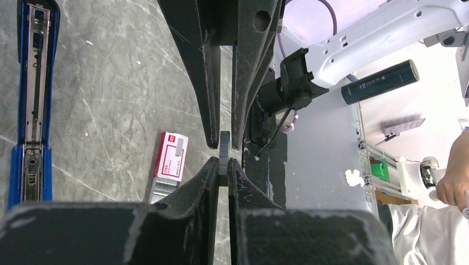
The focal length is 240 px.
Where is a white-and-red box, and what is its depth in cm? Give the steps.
Position in the image: (173, 146)
Edge pixels: (167, 178), (175, 133)
Apparent size = sqrt((175 - 167)^2 + (178 - 133)^2) = 46 px
Actual size: about 6.5 cm
Depth = focal length * actual size / apparent size = 240 * 6.5 / 46 = 33.9 cm
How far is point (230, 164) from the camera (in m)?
0.126
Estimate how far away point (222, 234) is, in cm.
37.6
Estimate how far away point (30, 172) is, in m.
0.228
